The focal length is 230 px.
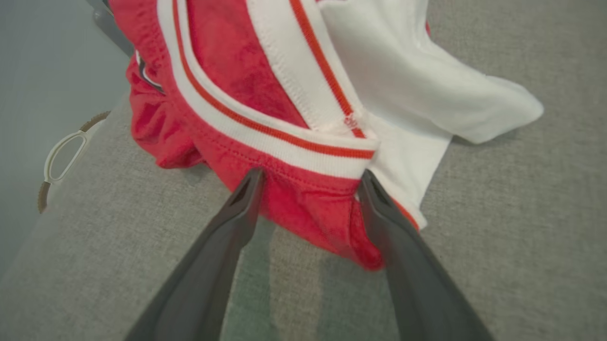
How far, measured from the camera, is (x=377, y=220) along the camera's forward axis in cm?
8.0

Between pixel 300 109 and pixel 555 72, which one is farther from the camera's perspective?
pixel 555 72

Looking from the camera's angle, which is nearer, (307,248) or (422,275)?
(422,275)

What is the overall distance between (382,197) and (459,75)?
2.12 inches

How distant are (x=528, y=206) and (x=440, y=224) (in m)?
0.035

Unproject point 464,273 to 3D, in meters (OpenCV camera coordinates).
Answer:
(0.059, 0.041, 0.083)

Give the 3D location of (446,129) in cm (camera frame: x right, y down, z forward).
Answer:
(6.2, -1.5, 10.0)

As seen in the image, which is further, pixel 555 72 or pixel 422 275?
pixel 555 72

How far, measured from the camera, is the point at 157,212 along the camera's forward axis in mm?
119

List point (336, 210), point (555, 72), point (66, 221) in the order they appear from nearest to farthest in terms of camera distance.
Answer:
1. point (336, 210)
2. point (555, 72)
3. point (66, 221)

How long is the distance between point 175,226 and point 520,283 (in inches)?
5.74

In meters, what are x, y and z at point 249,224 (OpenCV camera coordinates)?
(-0.019, 0.022, 0.083)

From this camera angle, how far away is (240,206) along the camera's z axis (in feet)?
0.266

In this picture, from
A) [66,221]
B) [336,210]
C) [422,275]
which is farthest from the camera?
[66,221]

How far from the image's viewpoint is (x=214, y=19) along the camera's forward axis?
8.9 centimetres

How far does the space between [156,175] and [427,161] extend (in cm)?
14.2

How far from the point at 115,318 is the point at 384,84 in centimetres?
16.1

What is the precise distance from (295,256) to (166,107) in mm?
99

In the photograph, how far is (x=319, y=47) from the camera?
8.5cm

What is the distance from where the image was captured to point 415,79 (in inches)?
3.50

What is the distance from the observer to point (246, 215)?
8.0 cm

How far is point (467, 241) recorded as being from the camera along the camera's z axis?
0.285ft

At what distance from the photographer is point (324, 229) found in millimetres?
86
